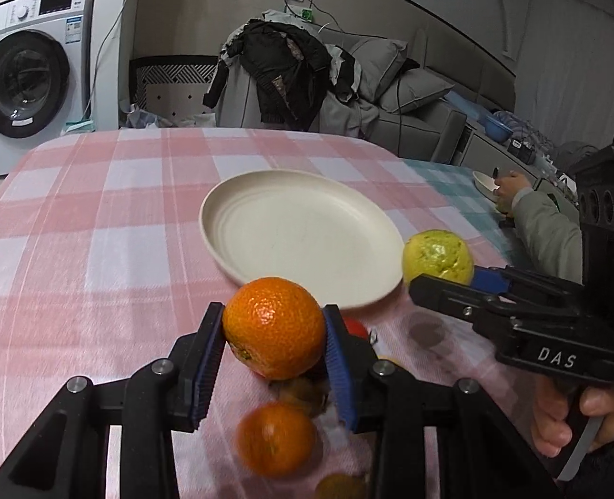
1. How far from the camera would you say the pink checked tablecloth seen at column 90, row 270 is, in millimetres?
193
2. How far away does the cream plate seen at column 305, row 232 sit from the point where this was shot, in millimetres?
296
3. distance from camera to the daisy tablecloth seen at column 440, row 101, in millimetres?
not found
